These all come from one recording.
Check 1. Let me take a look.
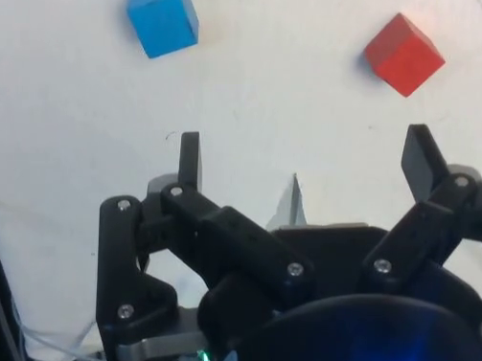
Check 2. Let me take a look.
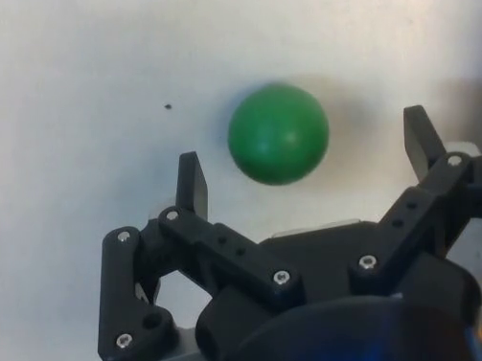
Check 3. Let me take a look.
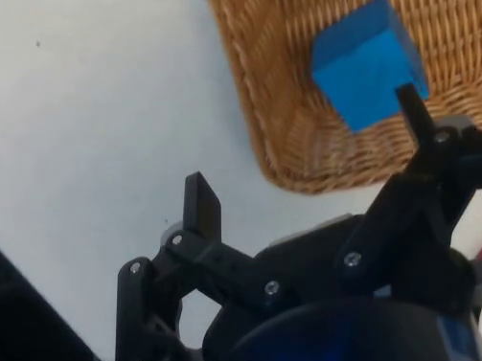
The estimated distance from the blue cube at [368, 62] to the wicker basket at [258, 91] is 6.7 cm.
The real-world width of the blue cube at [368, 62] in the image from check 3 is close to 6.0 cm.
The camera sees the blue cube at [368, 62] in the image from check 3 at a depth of 32.6 cm.
